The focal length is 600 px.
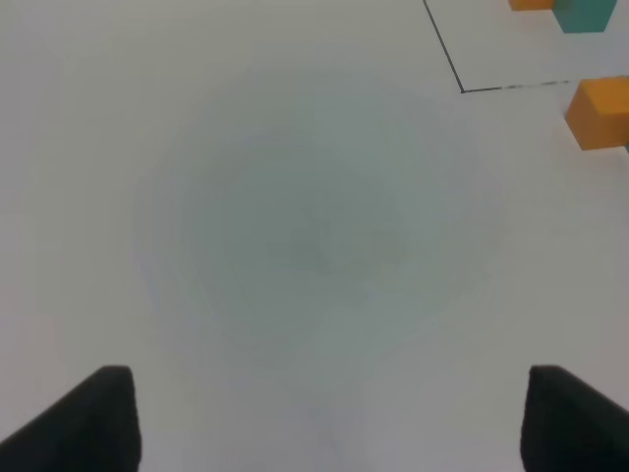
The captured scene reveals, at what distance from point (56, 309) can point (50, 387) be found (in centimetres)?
5.5

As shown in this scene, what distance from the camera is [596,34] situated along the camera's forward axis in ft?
1.886

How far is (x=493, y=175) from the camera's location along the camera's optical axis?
0.470 m

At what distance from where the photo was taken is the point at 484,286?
0.410 m

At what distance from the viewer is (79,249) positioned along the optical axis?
16.76 inches

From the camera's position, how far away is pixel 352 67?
0.545 m

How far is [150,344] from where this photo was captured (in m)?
0.382

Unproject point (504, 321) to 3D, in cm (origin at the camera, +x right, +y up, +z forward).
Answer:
(12.5, -5.8, 39.5)

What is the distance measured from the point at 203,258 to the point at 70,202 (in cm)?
11.6

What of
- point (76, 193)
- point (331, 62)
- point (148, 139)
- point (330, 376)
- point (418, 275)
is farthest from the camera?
point (331, 62)

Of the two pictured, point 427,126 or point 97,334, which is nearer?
point 97,334

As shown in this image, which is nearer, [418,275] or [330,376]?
[330,376]

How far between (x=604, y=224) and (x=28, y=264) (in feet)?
1.354

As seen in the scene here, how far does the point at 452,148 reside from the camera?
486 millimetres

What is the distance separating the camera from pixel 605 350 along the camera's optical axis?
382 millimetres

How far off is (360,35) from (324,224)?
0.227m

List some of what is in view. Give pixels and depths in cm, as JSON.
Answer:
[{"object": "orange cube", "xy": [600, 112], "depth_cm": 46.2}]

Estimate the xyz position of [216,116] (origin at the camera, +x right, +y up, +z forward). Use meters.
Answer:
(-0.082, 0.098, 0.507)
